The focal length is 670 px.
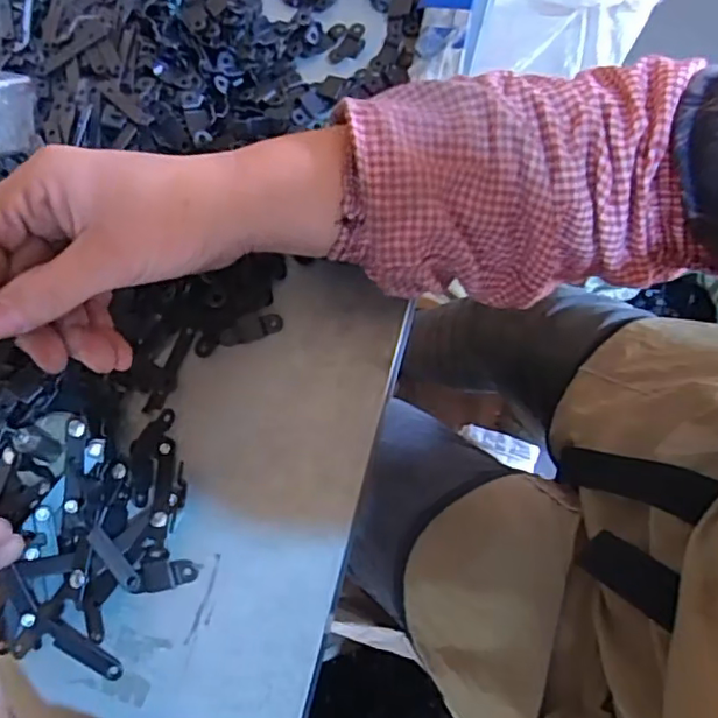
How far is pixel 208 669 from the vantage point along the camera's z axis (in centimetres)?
30.7

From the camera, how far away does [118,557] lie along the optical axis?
314mm

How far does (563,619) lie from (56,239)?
401 mm

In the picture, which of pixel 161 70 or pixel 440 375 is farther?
pixel 440 375

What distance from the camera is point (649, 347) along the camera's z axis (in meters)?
0.641

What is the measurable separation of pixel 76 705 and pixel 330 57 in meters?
0.390

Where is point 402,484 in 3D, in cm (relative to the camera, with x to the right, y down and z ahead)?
(3.4, 9.8, 51.8)

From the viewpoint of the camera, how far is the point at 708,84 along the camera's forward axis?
324mm

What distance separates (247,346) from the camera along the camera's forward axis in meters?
0.363

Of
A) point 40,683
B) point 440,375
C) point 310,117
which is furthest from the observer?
point 440,375

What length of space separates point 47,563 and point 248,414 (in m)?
0.117

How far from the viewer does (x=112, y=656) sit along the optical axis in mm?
310

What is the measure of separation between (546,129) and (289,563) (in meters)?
0.245

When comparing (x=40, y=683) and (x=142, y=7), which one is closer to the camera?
(x=40, y=683)

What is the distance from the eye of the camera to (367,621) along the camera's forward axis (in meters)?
0.544

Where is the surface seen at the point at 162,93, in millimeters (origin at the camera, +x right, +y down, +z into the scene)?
(-119, -161, 404)

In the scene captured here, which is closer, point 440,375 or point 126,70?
point 126,70

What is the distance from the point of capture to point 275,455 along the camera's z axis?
0.341 meters

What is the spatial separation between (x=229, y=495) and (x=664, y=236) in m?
0.263

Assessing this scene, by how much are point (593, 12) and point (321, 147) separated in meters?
0.967

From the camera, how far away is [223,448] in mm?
344

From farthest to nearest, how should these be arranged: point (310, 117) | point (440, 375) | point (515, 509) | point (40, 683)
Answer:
point (440, 375)
point (515, 509)
point (310, 117)
point (40, 683)

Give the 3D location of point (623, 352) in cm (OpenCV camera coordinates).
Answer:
(25.7, -0.6, 64.8)
